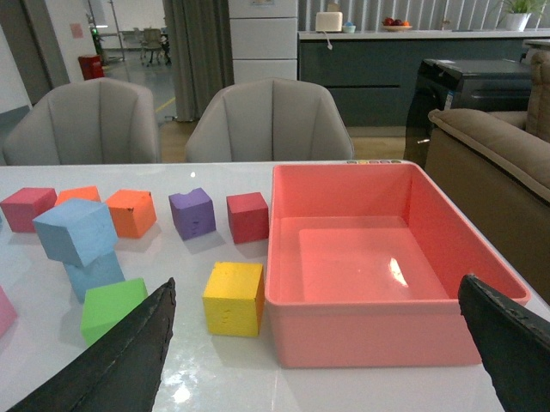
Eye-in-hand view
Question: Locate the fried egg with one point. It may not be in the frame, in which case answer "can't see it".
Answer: can't see it

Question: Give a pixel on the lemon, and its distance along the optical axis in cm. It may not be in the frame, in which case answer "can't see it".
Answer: can't see it

